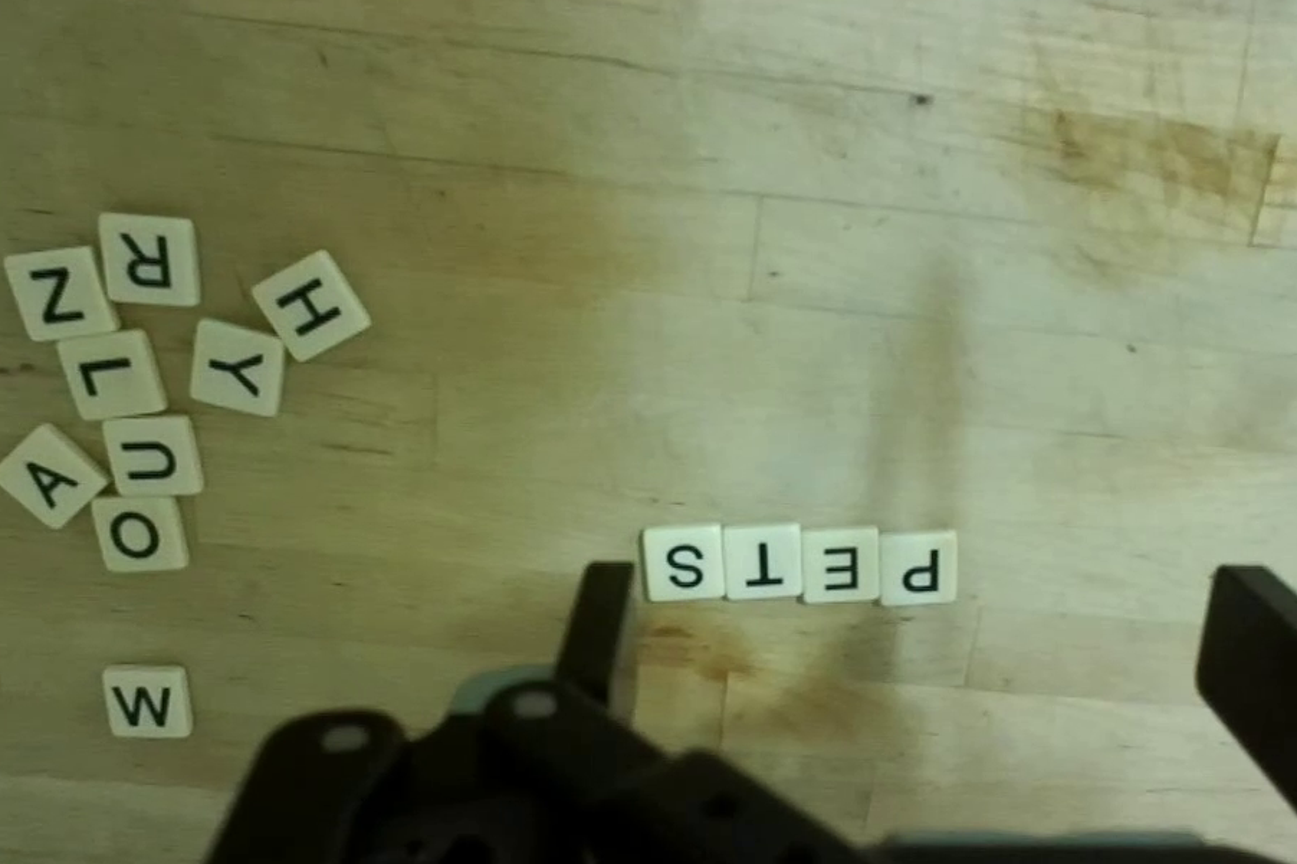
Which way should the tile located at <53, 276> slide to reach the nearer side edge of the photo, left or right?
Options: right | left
left
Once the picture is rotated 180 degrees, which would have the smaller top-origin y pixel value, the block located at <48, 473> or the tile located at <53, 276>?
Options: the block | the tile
the block
